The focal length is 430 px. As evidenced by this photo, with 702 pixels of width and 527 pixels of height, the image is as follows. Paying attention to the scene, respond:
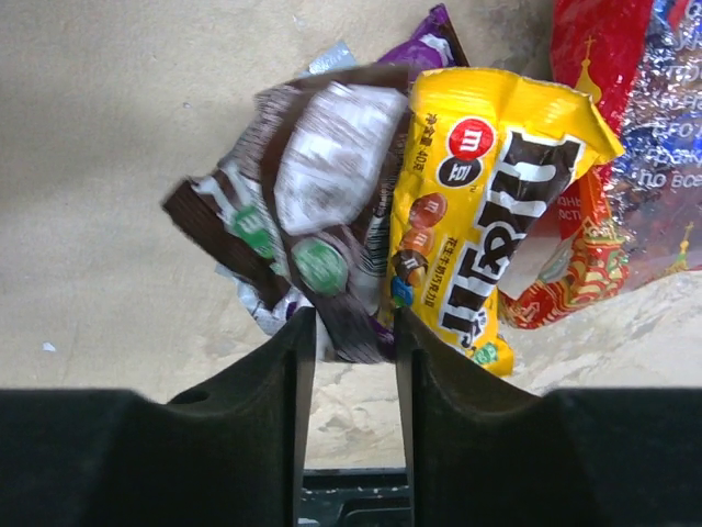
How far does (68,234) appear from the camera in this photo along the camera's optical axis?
18.2 cm

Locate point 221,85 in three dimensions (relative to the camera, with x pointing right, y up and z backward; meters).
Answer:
(-0.053, 0.071, -0.164)

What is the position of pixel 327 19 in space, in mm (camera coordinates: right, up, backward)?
(-12, 94, -160)

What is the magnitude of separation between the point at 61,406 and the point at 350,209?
96mm

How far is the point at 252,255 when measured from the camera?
14.9 cm

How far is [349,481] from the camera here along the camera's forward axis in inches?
12.26

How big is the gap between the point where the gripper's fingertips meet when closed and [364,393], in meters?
0.135

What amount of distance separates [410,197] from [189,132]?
3.84 inches

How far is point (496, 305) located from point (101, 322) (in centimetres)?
18.3

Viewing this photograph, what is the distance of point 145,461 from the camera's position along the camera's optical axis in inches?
1.69

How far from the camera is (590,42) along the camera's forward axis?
12.6 cm

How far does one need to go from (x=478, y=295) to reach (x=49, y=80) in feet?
0.556

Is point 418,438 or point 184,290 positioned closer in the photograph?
point 418,438

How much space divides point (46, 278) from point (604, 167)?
0.225 meters

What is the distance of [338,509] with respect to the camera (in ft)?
1.065

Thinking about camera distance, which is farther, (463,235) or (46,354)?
(46,354)

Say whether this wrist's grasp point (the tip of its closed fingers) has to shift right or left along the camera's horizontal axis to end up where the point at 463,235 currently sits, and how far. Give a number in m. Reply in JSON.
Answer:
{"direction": "right", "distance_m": 0.034}

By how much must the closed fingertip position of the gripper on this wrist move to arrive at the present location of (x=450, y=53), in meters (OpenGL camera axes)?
(0.036, 0.098, -0.012)

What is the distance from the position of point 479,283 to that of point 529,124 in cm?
5.1

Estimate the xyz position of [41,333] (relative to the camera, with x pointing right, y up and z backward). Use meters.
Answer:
(-0.152, -0.031, -0.204)

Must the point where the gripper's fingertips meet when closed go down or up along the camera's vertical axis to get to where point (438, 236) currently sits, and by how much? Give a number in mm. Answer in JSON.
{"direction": "up", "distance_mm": 26}

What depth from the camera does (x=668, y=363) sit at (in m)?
0.318

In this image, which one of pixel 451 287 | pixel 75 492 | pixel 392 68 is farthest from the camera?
pixel 451 287

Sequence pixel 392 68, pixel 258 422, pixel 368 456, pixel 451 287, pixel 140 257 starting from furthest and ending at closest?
pixel 368 456 > pixel 140 257 > pixel 451 287 > pixel 392 68 > pixel 258 422

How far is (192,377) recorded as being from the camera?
23.6cm

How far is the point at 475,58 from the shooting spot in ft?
0.582
